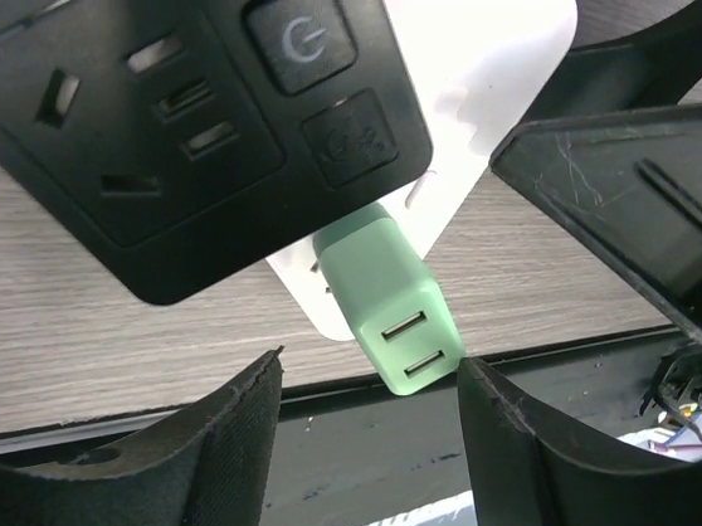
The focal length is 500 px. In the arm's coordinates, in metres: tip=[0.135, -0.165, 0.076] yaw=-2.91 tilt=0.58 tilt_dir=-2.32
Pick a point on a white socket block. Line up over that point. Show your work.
White socket block: pixel (481, 57)
Going straight down, the gripper lands at: (372, 365)
Offset right in the image ~ 0.045 m
Offset up in the image ~ 0.081 m
Image right, in the arm's axes = (cos(yaw), sin(yaw)) = (cos(-2.91), sin(-2.91)) = (-0.973, -0.230)
Image up, in the arm's axes = (-sin(yaw), cos(yaw)) = (0.230, -0.973)
Move = offset right * image right + offset up * image up = 0.045 * (-0.973, -0.230) + 0.081 * (0.230, -0.973) = (-0.025, -0.089) m
Goal = tip + move = (0.135, -0.165) + (-0.025, -0.089) = (0.110, -0.254) m
Distance to move = sqrt((-0.025)**2 + (-0.089)**2) = 0.092 m
Lined up to begin with (within 0.02 m)? 0.092 >= 0.02, so no
